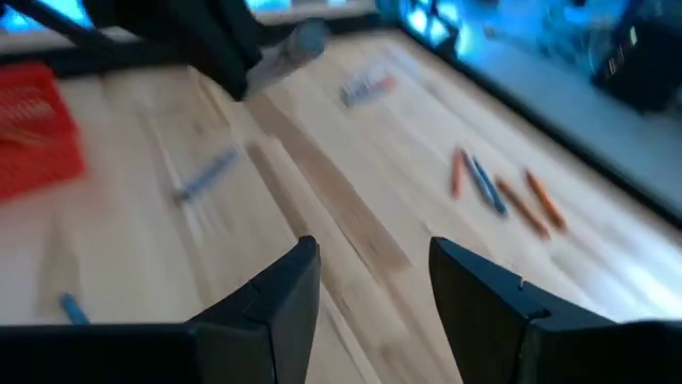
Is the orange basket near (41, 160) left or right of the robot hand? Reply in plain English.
In this image, the orange basket near (41, 160) sits on the gripper's left.

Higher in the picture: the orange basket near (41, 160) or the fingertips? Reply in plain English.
In the picture, the orange basket near (41, 160) appears higher than the fingertips.

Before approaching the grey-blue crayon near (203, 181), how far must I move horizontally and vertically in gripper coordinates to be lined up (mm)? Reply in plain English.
Aligning the claw with the grey-blue crayon near (203, 181) in the end effector's frame takes 171 mm left and 68 mm down.

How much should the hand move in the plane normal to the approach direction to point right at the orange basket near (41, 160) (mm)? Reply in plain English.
Aligning the claw with the orange basket near (41, 160) in the gripper frame takes 303 mm left and 31 mm down.

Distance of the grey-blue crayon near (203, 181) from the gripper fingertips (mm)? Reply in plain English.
The distance separating the grey-blue crayon near (203, 181) from the fingertips is 321 mm.

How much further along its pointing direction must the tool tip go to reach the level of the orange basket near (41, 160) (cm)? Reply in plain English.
The axial distance from the jaws to the orange basket near (41, 160) is 21.7 cm.

